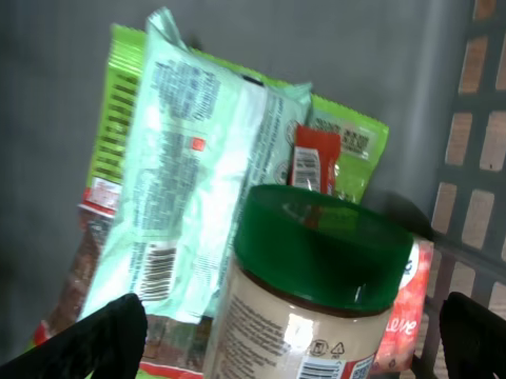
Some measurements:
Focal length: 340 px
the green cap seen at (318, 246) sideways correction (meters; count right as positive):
0.008
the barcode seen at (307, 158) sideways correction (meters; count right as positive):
0.007
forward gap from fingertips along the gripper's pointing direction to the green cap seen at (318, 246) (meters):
0.018
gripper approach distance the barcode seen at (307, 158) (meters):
0.087
